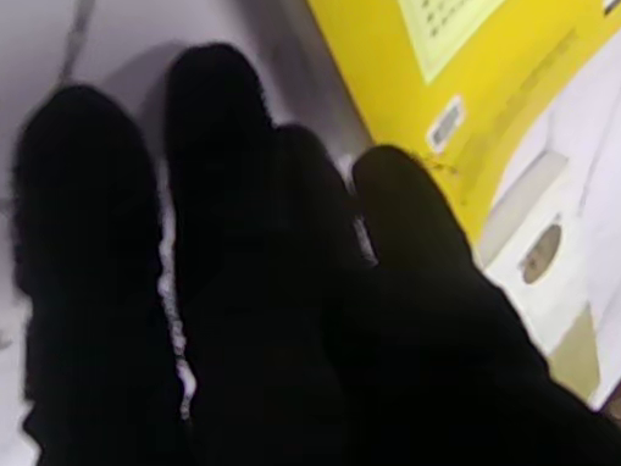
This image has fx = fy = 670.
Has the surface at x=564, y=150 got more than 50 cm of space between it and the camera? No
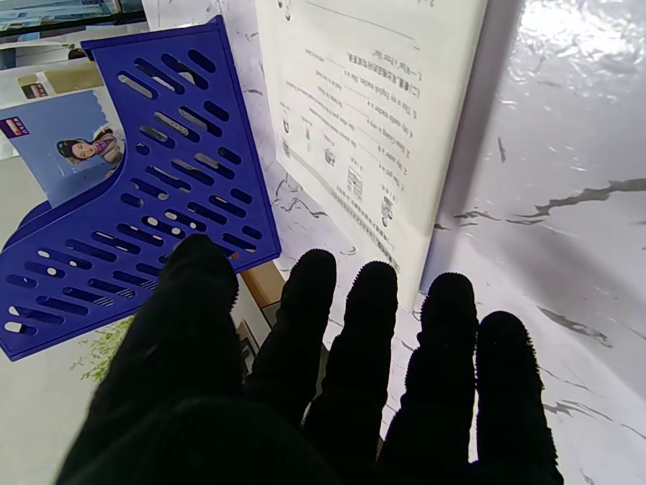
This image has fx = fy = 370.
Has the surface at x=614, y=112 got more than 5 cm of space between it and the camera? Yes
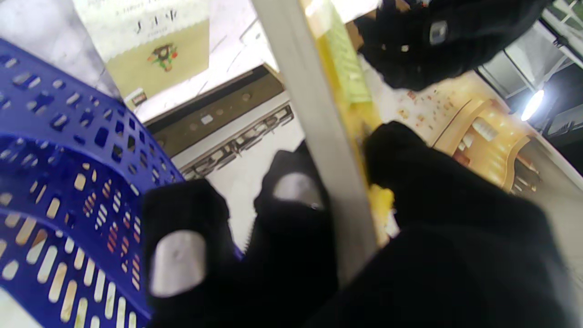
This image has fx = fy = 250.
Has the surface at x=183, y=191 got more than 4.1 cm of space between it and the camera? Yes
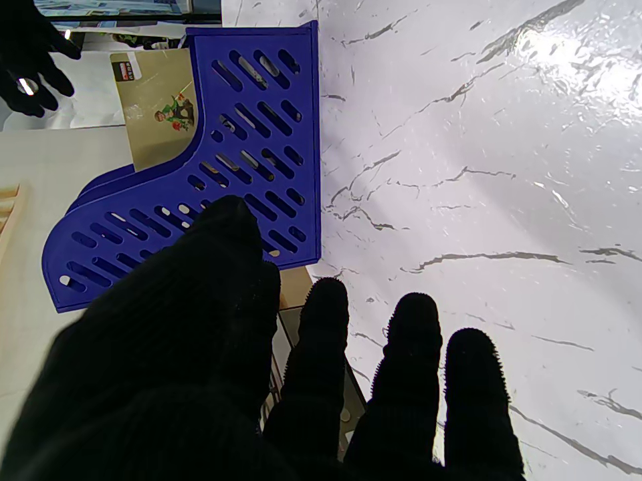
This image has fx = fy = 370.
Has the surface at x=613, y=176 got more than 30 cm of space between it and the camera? No
